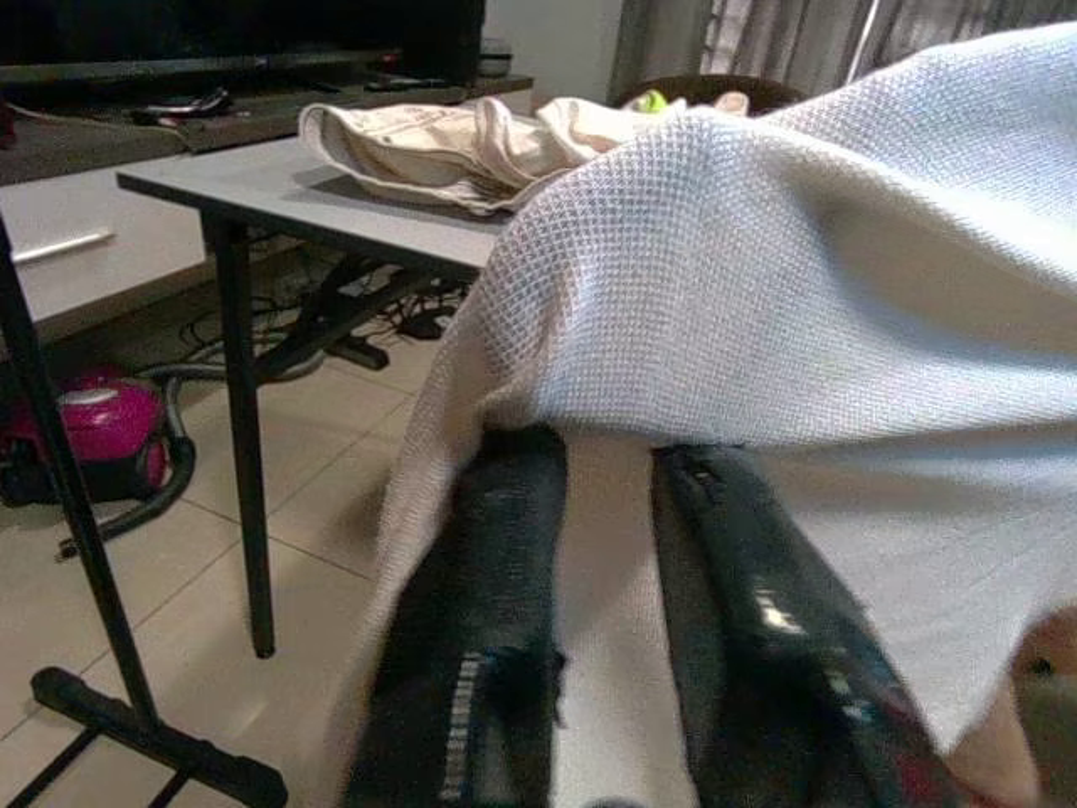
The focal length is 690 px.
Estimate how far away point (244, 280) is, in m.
0.726
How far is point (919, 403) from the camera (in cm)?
9.7
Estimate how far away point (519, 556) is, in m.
0.067
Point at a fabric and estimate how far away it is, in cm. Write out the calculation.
Position in the image: (480, 159)
Opposite edges: (490, 98), (490, 212)
Size in pixels = 212 - 98 = 114 px
Actual size ≈ 10.9 cm
Depth = focal length * actual size / size in pixels = 690 * 10.9 / 114 = 66.0 cm
